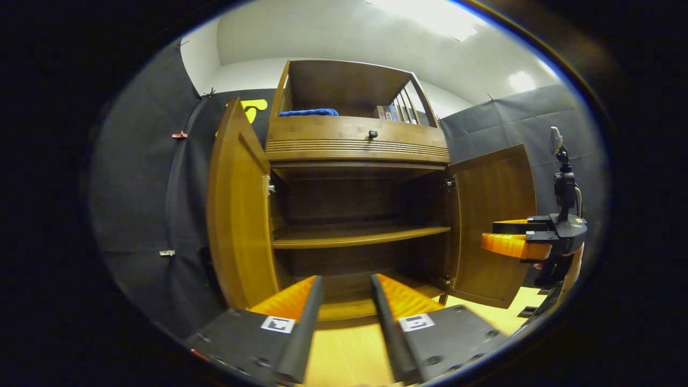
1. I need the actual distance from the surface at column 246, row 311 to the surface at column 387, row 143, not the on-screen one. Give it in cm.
50.2 cm
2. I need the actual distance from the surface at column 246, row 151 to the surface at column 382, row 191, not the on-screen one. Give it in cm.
70.9 cm
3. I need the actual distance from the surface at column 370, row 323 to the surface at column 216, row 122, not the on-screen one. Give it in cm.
132.6 cm
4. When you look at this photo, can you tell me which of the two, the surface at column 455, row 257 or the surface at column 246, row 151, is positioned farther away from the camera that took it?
the surface at column 455, row 257
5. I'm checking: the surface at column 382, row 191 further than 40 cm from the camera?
yep
